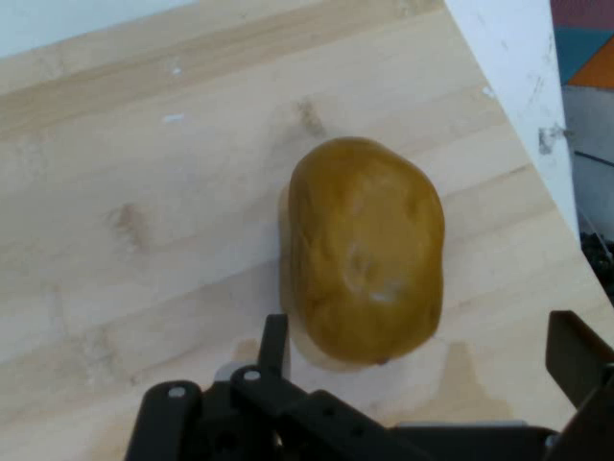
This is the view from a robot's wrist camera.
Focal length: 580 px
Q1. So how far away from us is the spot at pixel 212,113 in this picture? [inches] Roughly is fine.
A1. It's about 11 inches away.

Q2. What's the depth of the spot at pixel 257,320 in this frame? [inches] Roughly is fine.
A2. 10 inches, roughly.

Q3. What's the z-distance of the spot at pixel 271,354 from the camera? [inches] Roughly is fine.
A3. Around 6 inches.

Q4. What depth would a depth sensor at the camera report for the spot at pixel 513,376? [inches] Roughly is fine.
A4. That's 10 inches.

